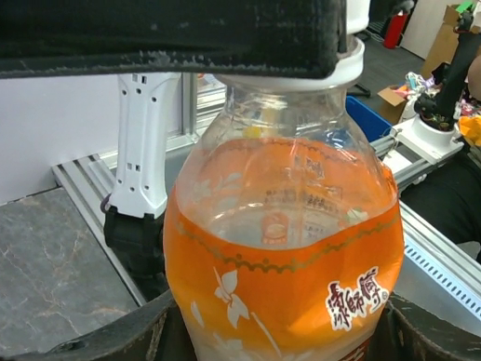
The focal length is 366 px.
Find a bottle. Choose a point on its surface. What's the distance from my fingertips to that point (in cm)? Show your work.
Where the fingertips would meet: at (281, 270), depth ~ 14.9 cm
Bottle: at (280, 280), depth ~ 8.4 cm
Forward = object depth - fingertip depth = 8.4 - 14.9 = -6.5 cm
Right of the fingertips ~ 0.0 cm
Down from the fingertips ~ -0.6 cm
Total distance = sqrt(forward**2 + right**2 + down**2) = sqrt((-6.5)**2 + 0.0**2 + (-0.6)**2) = 6.5 cm
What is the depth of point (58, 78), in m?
0.609
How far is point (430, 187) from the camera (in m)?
0.925
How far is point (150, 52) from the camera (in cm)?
6.3
